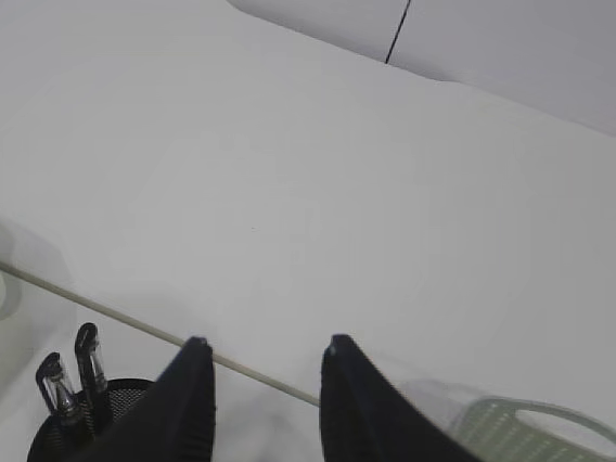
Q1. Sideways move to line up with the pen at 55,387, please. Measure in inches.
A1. 4 inches to the left

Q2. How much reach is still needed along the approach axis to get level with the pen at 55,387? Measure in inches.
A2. ~4 inches

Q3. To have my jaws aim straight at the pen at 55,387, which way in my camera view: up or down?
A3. down

